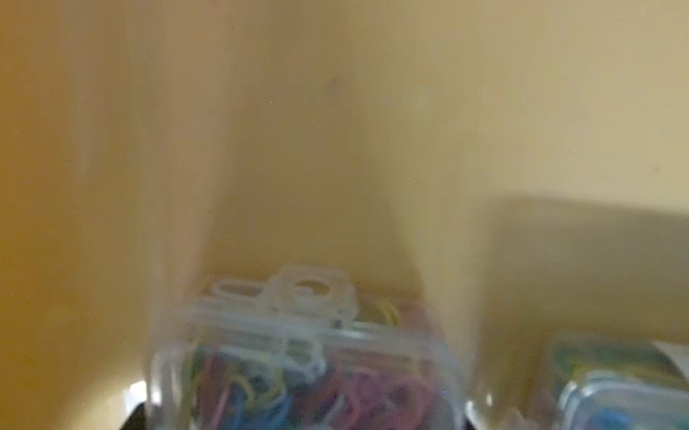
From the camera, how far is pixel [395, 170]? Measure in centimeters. 9.1 centimeters.
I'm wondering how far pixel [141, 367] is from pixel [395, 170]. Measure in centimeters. 7.0 centimeters.
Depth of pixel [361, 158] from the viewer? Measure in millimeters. 91 millimeters.
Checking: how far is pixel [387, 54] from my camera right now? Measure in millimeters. 83 millimeters.
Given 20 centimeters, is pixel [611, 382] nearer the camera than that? Yes.
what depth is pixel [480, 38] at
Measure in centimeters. 8.1 centimeters.
